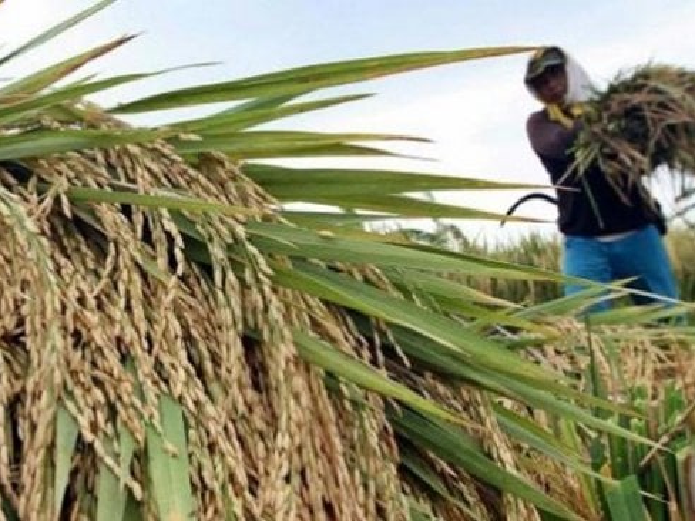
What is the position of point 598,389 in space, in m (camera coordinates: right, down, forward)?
(0.35, 0.18, 1.98)

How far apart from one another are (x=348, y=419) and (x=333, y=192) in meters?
0.38

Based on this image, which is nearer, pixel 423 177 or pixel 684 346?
pixel 423 177

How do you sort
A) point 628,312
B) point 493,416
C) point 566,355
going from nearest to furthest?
point 493,416 < point 566,355 < point 628,312

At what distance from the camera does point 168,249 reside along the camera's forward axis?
1.63 meters

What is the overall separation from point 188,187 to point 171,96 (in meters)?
0.18

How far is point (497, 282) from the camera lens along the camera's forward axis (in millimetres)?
5609

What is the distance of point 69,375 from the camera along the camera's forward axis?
140 cm

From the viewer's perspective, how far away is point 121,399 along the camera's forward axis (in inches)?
55.8

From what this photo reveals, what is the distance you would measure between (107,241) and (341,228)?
30cm

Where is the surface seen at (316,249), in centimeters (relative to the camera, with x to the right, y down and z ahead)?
(-4, -1, 167)

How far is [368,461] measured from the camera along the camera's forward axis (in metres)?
1.56

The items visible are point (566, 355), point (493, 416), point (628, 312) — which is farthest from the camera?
point (628, 312)

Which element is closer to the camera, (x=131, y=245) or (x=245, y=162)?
(x=131, y=245)

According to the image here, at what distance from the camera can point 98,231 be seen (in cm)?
161

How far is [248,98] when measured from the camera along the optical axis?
185 centimetres

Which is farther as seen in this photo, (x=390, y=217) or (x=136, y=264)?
(x=390, y=217)

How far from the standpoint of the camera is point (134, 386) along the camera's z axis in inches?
56.8

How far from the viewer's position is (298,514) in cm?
148

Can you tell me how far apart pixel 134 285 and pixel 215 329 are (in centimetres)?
11

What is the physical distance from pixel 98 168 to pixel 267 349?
309mm

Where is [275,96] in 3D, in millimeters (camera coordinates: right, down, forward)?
(-94, -215, 1854)
